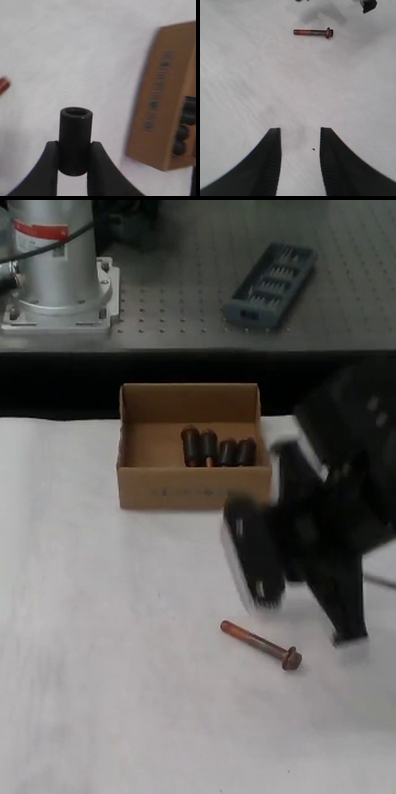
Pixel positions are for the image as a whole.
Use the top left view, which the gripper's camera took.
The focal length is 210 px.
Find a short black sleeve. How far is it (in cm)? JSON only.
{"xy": [76, 123], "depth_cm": 10.4}
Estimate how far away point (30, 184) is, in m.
0.078
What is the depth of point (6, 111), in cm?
15.0
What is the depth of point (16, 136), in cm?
15.9
